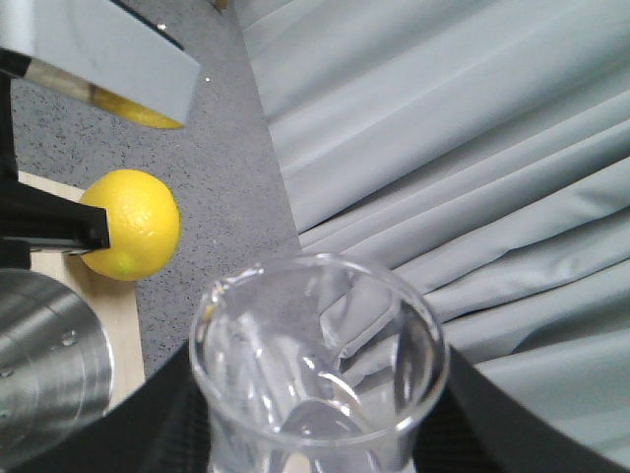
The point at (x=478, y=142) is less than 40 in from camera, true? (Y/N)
Y
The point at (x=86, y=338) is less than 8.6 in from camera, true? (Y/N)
Y
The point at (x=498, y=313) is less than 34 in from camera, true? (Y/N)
Y
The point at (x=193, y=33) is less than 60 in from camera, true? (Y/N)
Y
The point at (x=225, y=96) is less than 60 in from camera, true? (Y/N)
Y
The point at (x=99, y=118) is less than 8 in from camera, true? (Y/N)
N
